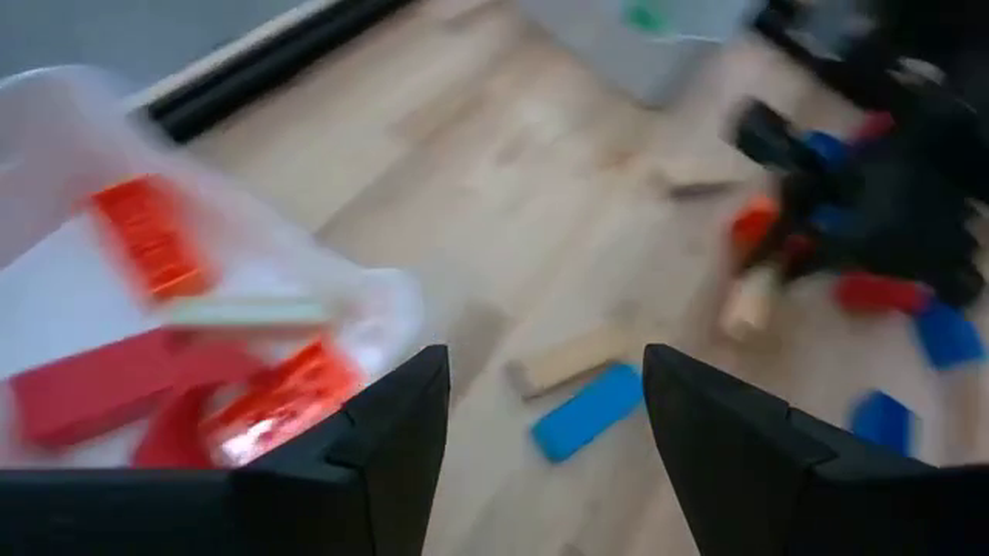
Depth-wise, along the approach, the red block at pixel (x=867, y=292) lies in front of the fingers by 279 millimetres.
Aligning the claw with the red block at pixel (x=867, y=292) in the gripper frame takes 287 millimetres to the right and 89 millimetres down.
